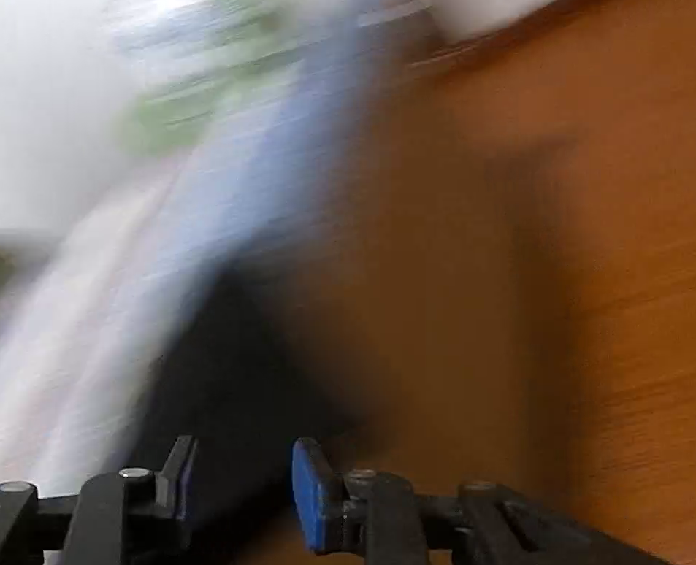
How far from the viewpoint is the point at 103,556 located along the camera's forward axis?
60 millimetres

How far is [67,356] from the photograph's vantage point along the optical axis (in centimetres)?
63.2

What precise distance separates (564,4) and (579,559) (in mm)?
1691

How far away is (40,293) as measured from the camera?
4.050 feet

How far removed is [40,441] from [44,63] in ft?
6.023

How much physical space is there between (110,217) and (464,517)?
4.060 ft

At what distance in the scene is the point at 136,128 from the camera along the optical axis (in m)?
1.938

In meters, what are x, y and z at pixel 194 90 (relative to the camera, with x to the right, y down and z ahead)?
(-0.446, -0.589, 1.542)

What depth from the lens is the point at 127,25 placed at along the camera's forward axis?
4.912 feet

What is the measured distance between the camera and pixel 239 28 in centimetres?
138.8

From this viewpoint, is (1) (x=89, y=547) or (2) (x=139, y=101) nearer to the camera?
(1) (x=89, y=547)

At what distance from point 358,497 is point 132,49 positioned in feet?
6.451

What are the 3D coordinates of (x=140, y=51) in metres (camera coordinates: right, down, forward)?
(-0.694, -0.829, 1.701)

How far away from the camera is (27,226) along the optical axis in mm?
2138

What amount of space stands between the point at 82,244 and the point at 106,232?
0.225 m

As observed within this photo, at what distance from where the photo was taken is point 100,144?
6.612ft

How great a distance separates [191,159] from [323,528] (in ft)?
2.903

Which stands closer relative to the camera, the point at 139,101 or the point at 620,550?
the point at 620,550

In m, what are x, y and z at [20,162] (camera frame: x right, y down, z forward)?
(-1.471, -0.582, 2.134)

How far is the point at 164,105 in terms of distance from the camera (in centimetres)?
154.8
